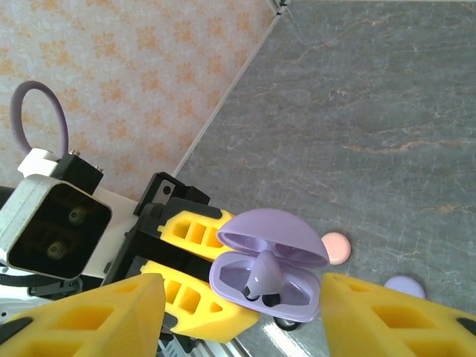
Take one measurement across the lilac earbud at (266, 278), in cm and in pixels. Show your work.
Real size ≈ 1.8 cm
Opposite edges: (260, 295), (274, 256)
Apparent size = √((274 − 260)² + (295 − 256)²) = 41 px
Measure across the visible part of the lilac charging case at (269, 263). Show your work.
Real size ≈ 4.5 cm
Opposite edges: (259, 311), (281, 210)
Apparent size = √((281 − 259)² + (311 − 210)²) = 103 px
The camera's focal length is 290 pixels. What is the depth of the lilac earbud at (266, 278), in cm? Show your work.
Depth = focal length × real size / apparent size = 290 × 1.8 / 41 = 12.7 cm
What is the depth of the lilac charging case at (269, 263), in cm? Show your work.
Depth = focal length × real size / apparent size = 290 × 4.5 / 103 = 12.7 cm
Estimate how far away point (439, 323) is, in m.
0.061
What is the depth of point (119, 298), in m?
0.072
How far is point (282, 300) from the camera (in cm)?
13.0
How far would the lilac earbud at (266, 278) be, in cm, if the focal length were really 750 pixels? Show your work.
Depth = focal length × real size / apparent size = 750 × 1.8 / 41 = 32.9 cm
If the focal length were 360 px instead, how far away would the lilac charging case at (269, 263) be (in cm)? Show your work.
Depth = focal length × real size / apparent size = 360 × 4.5 / 103 = 15.7 cm
